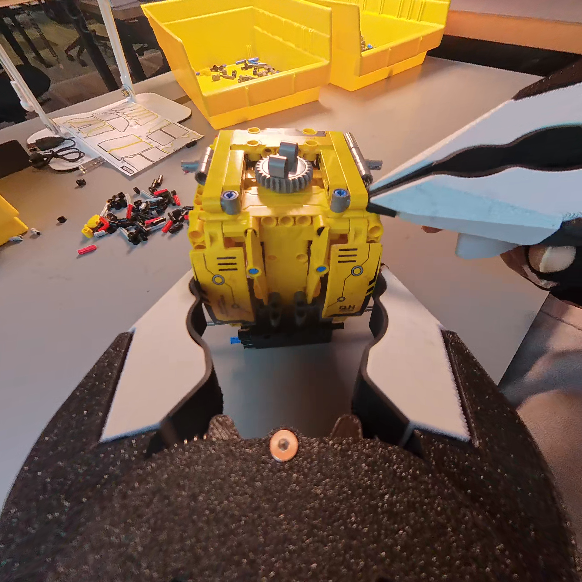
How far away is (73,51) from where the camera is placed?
2.96 meters

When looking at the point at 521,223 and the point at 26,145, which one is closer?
the point at 521,223

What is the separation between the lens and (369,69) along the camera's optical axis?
396 millimetres

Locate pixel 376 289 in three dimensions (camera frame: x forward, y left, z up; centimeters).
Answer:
(12.4, -4.3, 0.1)

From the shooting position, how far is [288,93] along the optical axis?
1.208ft

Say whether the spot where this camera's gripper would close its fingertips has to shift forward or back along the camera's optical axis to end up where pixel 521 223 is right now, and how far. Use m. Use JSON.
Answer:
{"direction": "back", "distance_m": 0.066}

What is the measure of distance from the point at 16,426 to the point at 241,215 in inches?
8.38

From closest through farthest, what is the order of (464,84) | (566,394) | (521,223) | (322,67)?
(521,223)
(566,394)
(322,67)
(464,84)

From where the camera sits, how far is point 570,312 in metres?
0.19

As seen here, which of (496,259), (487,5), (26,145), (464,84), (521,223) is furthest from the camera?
(487,5)

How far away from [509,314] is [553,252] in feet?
0.34

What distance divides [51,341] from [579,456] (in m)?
0.36

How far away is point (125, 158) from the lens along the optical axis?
33.6 centimetres

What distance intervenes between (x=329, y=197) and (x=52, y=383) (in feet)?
0.76

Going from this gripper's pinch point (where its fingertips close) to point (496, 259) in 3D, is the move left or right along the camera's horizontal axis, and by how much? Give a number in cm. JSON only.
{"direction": "right", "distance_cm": 18.3}

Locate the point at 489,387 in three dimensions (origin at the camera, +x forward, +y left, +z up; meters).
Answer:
(0.068, -0.056, -0.027)

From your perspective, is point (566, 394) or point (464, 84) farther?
point (464, 84)

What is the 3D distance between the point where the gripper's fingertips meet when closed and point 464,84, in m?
0.52

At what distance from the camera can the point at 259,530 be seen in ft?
0.14

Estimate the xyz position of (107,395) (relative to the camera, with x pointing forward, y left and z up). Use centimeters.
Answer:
(6.6, 4.9, -2.8)

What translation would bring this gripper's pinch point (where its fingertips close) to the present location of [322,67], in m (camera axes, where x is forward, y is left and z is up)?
(0.211, -0.047, 0.318)

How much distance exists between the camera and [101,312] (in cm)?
21.0

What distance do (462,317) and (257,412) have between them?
169 millimetres

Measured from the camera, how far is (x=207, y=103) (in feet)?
1.09

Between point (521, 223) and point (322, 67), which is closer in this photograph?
point (521, 223)

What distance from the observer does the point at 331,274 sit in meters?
0.12

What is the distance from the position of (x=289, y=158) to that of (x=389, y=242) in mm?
151
